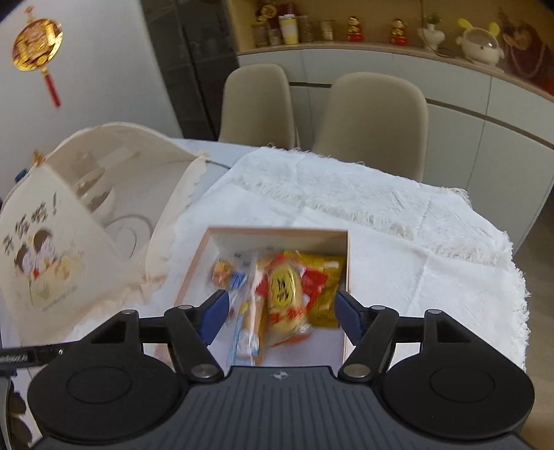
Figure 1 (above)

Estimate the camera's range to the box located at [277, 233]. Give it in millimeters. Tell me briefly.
Close to 337 mm.

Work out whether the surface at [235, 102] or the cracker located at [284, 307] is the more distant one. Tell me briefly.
The surface at [235, 102].

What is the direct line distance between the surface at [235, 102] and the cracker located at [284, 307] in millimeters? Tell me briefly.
The distance is about 1248 mm.

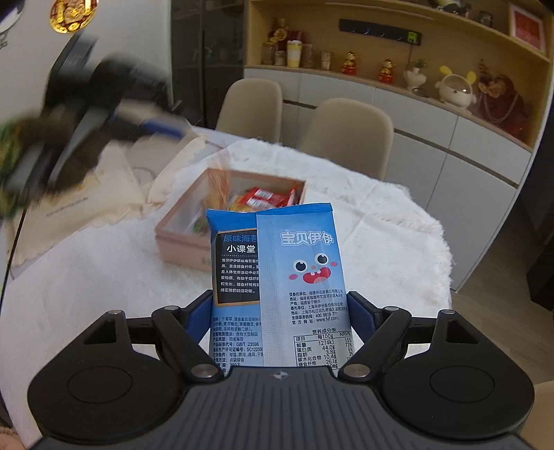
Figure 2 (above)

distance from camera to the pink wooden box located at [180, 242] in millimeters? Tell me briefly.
The camera is 342 mm from the pink wooden box located at [180, 242].

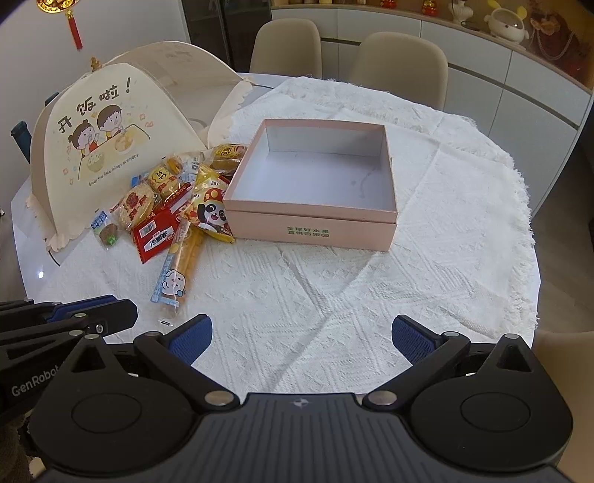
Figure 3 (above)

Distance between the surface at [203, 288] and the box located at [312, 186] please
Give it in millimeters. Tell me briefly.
Best guess: 212 mm.

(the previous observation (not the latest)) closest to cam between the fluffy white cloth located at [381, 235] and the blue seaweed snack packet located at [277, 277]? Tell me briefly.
The blue seaweed snack packet is in front.

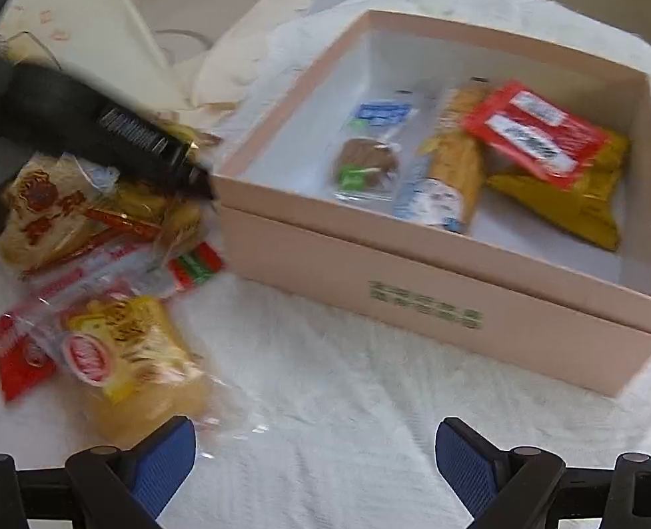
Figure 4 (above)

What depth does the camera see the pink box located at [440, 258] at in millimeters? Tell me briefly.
185 mm from the camera.

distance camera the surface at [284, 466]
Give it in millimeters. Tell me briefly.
I'd estimate 192 mm.

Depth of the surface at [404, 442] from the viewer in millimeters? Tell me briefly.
Somewhere near 194 mm.

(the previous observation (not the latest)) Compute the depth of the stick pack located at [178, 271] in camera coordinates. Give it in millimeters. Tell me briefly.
Somewhere near 301 mm.

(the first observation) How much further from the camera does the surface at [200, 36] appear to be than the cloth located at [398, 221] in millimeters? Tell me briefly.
Estimated 823 mm.

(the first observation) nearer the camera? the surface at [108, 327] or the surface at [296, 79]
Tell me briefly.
The surface at [108, 327] is nearer the lens.

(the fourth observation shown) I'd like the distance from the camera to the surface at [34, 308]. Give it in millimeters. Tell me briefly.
249 mm, roughly.

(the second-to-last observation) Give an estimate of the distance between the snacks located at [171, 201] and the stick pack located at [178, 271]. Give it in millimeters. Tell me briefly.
About 139 mm, straight-line.

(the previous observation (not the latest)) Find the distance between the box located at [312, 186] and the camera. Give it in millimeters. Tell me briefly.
Estimated at 401 mm.

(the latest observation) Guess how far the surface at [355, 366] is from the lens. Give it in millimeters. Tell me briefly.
I'd estimate 219 mm.

